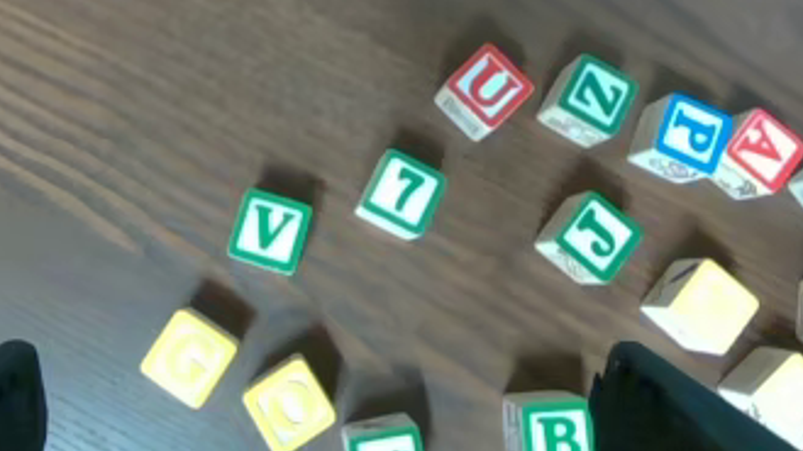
A vertical line starts at the photo's centre and slides sideways. To cross the yellow cube seen at column 191, row 354 before reaching a side edge, which way should it slide, left or right?
Left

To keep the yellow cube seen at column 191, row 354 in the shot while discarding one half, left or right, which half goes?
Right

